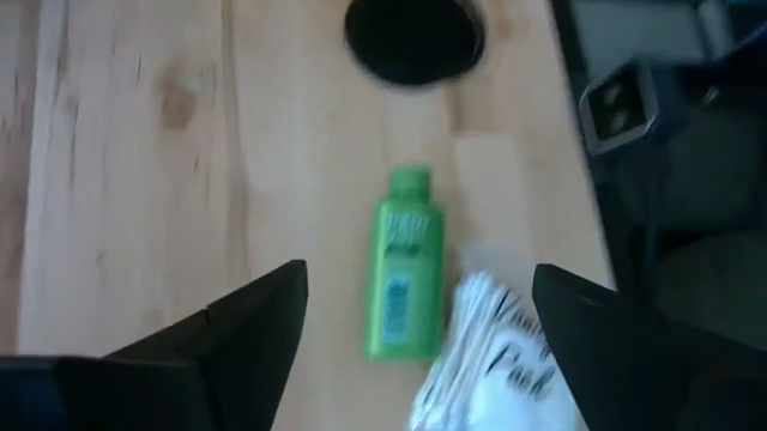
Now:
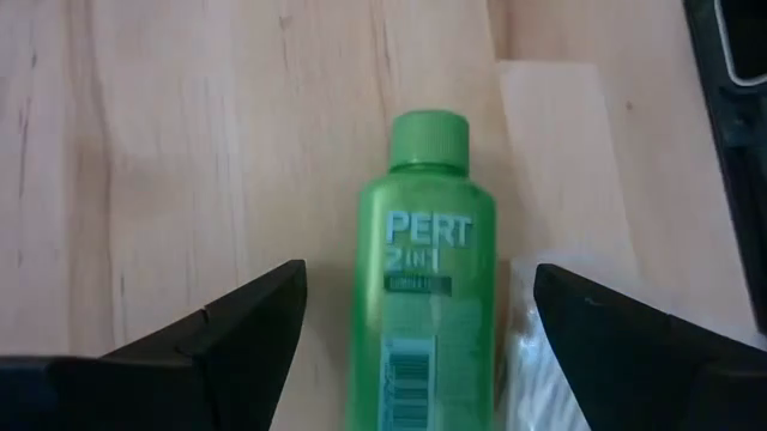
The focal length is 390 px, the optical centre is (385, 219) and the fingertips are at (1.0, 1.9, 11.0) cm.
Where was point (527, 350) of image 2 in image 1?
[464, 290]
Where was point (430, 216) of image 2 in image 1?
[410, 217]
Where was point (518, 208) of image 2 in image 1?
[462, 217]
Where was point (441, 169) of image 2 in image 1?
[415, 195]
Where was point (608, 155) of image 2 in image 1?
[517, 187]
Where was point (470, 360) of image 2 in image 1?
[429, 289]
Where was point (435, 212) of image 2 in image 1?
[412, 216]
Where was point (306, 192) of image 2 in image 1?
[346, 206]
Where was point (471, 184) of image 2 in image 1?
[431, 204]
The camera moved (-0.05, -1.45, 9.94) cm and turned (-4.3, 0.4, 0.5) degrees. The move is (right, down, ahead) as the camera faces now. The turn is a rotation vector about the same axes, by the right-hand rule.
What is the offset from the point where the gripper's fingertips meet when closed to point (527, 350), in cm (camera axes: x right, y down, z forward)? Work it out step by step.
In image 1: (464, 290)
Lens distortion: small
With the camera's turn undone = (464, 290) rotated by (4.3, -0.4, -0.5) degrees = (461, 259)
Disparity in y = 259 − 350 = -91 px
Pixels from centre = 259 − 219 = 40 px
Depth = (focal length × move down − pixels from centre × move ahead) ÷ disparity = (390 × (-1.45) − 40 × 9.94) ÷ (-91) = (-565.5 − 397.6) ÷ (-91) = -963.1 ÷ (-91) = 10.6 cm
Right of the camera = (x − centre x) × depth ÷ focal length = (527 − 385) × 10.6 ÷ 390 = 3.9 cm
Down from the camera = (y − centre y) × depth ÷ focal length = (350 − 219) × 10.6 ÷ 390 = 3.6 cm
Offset = (right, down, depth) − fingertips = (3.9, 3.6, 10.6) − (1.0, 1.9, 11.0) = (2.9, 1.7, -0.4) cm
Between the fingers? maybe
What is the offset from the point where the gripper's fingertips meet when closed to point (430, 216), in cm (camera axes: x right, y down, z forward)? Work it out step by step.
In image 1: (410, 217)
Lens distortion: small
With the camera's turn undone = (410, 217) rotated by (4.3, -0.4, -0.5) degrees = (407, 187)
Disparity in y = 187 − 216 = -29 px
Pixels from centre = 187 − 219 = -32 px
Depth = (focal length × move down − pixels from centre × move ahead) ÷ disparity = (390 × (-1.45) − (-32) × 9.94) ÷ (-29) = (-565.5 − (-318.08)) ÷ (-29) = -247.42 ÷ (-29) = 8.5 cm
Right of the camera = (x − centre x) × depth ÷ focal length = (430 − 385) × 8.5 ÷ 390 = 1.0 cm
Down from the camera = (y − centre y) × depth ÷ focal length = (216 − 219) × 8.5 ÷ 390 = -0.1 cm
Offset = (right, down, depth) − fingertips = (1.0, -0.1, 8.5) − (1.0, 1.9, 11.0) = (0.0, -2.0, -2.5) cm
Between the fingers? no
